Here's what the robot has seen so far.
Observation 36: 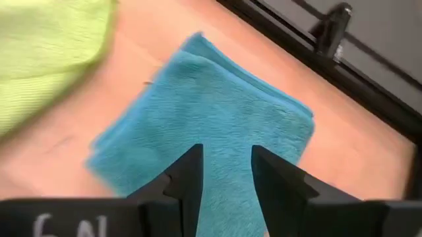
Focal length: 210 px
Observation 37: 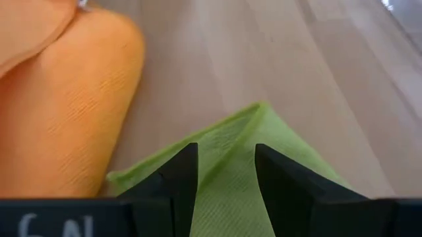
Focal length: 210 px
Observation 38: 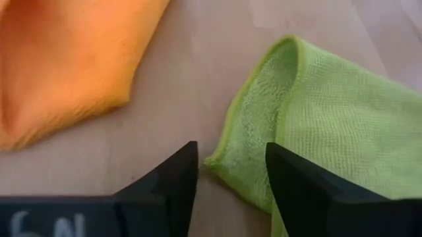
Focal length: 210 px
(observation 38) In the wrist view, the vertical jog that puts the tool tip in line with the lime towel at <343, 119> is 1.2 centimetres up.
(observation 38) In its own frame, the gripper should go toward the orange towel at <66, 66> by 8.0 centimetres left and 4.3 centimetres up.
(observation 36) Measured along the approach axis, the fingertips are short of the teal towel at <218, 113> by 8.7 centimetres.
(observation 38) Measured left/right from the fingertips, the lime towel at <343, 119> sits 6.6 centimetres right.
